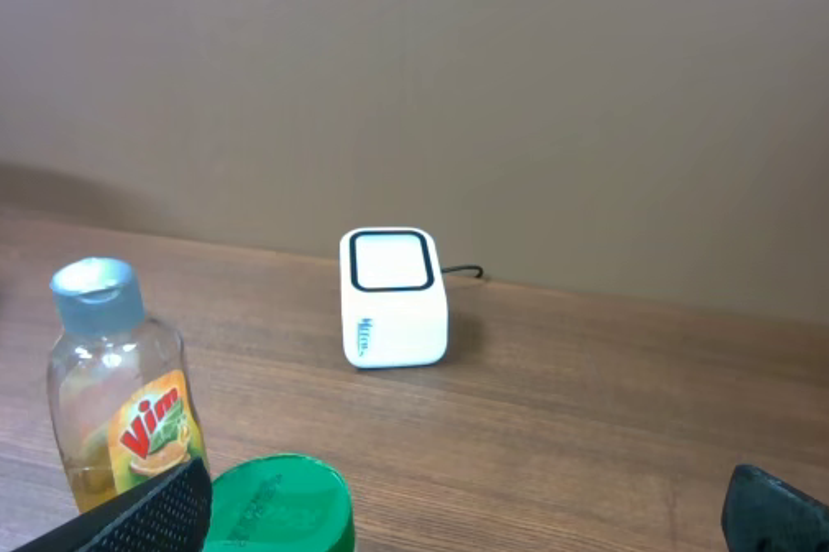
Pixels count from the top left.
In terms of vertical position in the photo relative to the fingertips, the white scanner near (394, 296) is further up.
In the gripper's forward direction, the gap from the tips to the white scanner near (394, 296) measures 33.5 cm.
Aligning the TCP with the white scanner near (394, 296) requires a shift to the left.
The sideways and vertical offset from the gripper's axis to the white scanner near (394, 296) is 6.4 cm to the left and 11.7 cm down.
